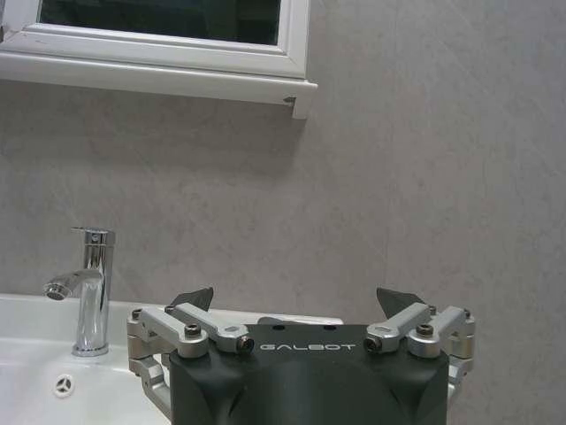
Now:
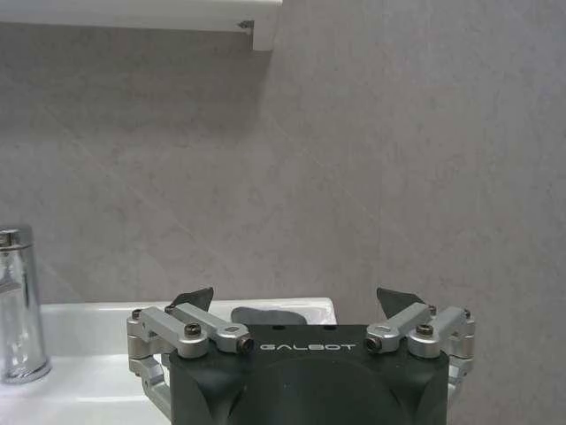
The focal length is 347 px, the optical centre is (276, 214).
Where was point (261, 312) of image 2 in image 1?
[282, 322]
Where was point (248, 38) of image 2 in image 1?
[289, 109]
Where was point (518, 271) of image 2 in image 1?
[510, 312]
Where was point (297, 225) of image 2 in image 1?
[317, 255]
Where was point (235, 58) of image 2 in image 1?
[278, 123]
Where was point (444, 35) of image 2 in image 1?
[440, 115]
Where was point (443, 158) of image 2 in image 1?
[440, 210]
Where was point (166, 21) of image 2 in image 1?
[232, 94]
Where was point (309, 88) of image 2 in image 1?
[333, 148]
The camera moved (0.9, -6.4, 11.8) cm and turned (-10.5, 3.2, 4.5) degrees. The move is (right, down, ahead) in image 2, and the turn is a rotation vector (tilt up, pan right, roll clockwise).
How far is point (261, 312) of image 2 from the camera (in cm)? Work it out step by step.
Same point in image 1: (282, 322)
Lens distortion: small
Without the rotation = (282, 322) rotated by (10.5, -3.2, -4.5) degrees = (268, 255)
Parallax in y = 255 - 312 = -57 px
Pixels from centre = 255 - 214 = 41 px
Depth = (focal length * move down - pixels from centre * move ahead) / parallax = (347 * (-6.4) - 41 * 11.8) / (-57) = (-2220.8 - 483.8) / (-57) = -2704.6 / (-57) = 47.4 cm
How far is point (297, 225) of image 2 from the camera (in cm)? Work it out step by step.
Same point in image 1: (317, 255)
Lens distortion: small
Without the rotation = (317, 255) rotated by (10.5, -3.2, -4.5) degrees = (298, 189)
Parallax in y = 189 - 225 = -36 px
Pixels from centre = 189 - 214 = -25 px
Depth = (focal length * move down - pixels from centre * move ahead) / parallax = (347 * (-6.4) - (-25) * 11.8) / (-36) = (-2220.8 - (-295)) / (-36) = -1925.8 / (-36) = 53.5 cm
